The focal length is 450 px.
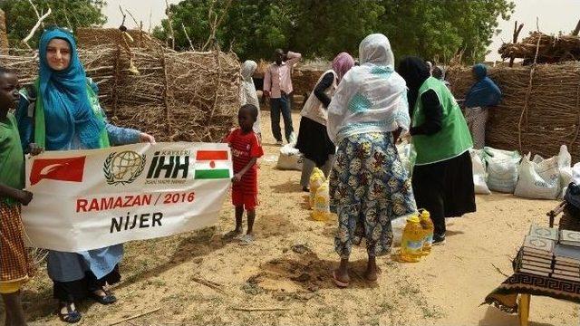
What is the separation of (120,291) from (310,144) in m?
2.84

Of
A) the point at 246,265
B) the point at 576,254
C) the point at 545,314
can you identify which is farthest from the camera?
the point at 246,265

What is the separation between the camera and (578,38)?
7547 millimetres

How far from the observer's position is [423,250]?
407cm

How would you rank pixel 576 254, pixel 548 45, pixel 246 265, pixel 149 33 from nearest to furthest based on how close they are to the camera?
pixel 576 254 < pixel 246 265 < pixel 149 33 < pixel 548 45

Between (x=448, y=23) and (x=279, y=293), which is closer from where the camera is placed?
(x=279, y=293)

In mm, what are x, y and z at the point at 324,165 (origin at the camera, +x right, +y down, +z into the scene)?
(436, 28, 5629)

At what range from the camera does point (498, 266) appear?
12.8 ft

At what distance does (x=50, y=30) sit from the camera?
8.93 ft

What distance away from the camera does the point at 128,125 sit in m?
5.03

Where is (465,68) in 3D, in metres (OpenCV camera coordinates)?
(3.17, -1.71, 8.12)

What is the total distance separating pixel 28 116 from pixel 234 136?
1726mm

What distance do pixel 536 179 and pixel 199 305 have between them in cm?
469

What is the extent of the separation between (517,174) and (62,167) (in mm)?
5531

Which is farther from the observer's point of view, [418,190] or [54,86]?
[418,190]

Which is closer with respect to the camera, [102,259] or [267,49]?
[102,259]

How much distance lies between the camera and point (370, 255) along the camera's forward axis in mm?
3510

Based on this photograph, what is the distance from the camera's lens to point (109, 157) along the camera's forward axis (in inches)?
119

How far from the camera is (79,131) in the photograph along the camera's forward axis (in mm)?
2936

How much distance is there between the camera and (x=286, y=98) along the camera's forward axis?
9.20 meters

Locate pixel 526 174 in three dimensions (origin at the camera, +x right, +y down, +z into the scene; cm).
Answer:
(308, 15, 586)

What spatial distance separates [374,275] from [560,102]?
500 cm

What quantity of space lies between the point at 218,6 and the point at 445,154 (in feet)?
53.4
